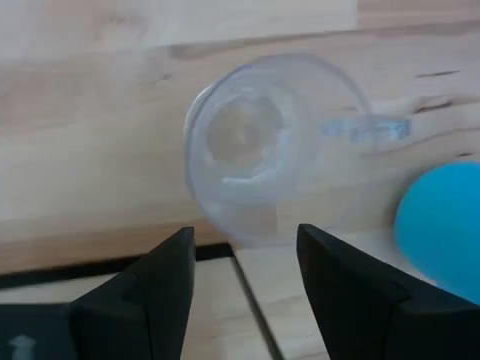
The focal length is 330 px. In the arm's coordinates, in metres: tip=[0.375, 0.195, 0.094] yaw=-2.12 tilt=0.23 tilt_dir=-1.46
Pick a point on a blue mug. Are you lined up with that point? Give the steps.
Blue mug: at (464, 213)
Going straight down, the gripper lands at: (204, 182)
Gap right in the image ≈ 0.131 m
Gap up in the image ≈ -0.010 m
Image right, in the arm's axes = (cos(yaw), sin(yaw)) = (cos(-2.12), sin(-2.12)) = (-0.522, -0.853)
Image up, in the arm's axes = (-sin(yaw), cos(yaw)) = (0.853, -0.522)
Move = gap right × image right + gap up × image up = 0.131 × (-0.522, -0.853) + (-0.010) × (0.853, -0.522) = (-0.077, -0.107) m
Target = tip + move = (0.375, 0.195) + (-0.077, -0.107) = (0.298, 0.088) m
Length of the move = √((-0.077)² + (-0.107)²) = 0.132 m
Lined up (within 0.02 m)? 0.132 ≥ 0.02, so no
